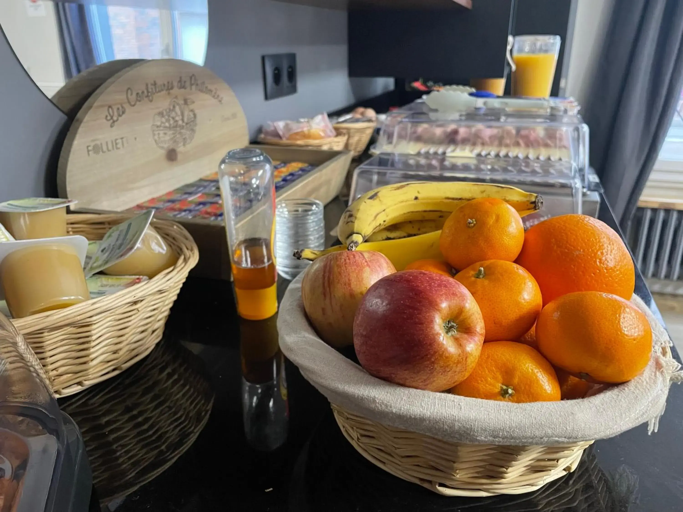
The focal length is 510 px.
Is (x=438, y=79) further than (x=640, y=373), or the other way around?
(x=438, y=79)

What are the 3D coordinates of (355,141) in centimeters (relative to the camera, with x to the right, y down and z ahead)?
(4, -32, 142)

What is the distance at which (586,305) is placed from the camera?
409 mm

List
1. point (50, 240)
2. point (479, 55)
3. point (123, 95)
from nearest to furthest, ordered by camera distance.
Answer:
point (50, 240) < point (123, 95) < point (479, 55)

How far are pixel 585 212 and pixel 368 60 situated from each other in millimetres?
1010

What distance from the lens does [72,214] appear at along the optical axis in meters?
0.75

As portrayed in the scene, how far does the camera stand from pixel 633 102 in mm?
2059

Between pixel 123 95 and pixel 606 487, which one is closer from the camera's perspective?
pixel 606 487

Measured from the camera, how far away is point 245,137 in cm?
120

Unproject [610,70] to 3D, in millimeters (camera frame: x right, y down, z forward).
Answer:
(1114, -770, 2107)

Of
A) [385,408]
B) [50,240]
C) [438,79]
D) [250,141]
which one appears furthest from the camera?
[438,79]

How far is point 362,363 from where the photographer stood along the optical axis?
15.8 inches

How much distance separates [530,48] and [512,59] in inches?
3.6

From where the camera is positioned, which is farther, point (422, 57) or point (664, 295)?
point (664, 295)

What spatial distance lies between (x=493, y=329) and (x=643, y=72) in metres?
2.07

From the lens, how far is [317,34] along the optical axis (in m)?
1.51

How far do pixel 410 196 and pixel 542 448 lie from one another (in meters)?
0.43

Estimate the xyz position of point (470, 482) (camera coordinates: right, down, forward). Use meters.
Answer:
(0.11, 0.19, 0.42)

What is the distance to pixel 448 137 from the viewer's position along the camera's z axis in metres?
1.12

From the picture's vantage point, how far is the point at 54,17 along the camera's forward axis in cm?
73

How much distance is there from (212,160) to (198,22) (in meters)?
0.28

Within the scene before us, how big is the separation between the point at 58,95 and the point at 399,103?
163 cm

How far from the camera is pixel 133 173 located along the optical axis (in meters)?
0.89
